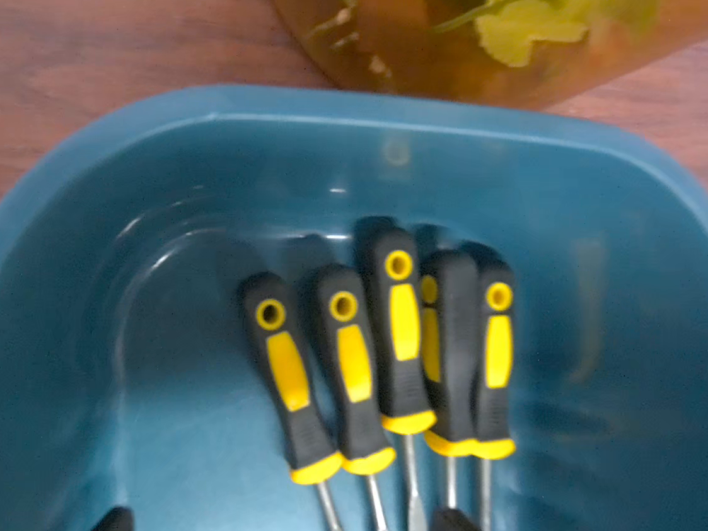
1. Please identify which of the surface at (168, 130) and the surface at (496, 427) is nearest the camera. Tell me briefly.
the surface at (168, 130)
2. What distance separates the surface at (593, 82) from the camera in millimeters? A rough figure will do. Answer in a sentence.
The depth is 173 mm.
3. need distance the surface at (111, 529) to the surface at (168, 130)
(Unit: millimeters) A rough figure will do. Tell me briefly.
Looks like 72 mm.
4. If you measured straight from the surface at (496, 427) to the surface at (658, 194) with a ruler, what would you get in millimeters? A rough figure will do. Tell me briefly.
Close to 81 mm.
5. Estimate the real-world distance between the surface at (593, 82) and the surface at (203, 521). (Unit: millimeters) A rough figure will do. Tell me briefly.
Just about 196 mm.
